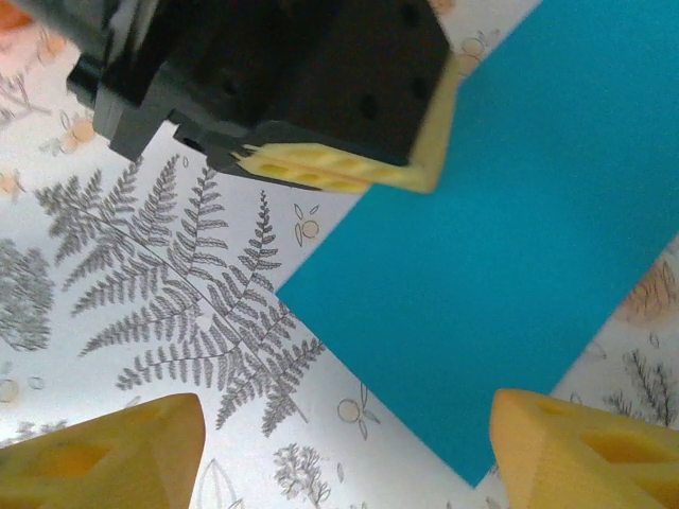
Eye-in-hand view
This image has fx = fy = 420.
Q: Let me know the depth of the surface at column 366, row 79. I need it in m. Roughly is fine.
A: 0.09m
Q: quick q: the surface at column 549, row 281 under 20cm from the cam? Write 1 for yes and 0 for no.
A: 1
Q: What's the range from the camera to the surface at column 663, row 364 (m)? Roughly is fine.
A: 0.15m
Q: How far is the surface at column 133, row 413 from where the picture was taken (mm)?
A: 80mm
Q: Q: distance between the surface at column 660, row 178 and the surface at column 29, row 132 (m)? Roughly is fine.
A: 0.28m
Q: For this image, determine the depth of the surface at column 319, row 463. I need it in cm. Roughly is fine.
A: 15cm
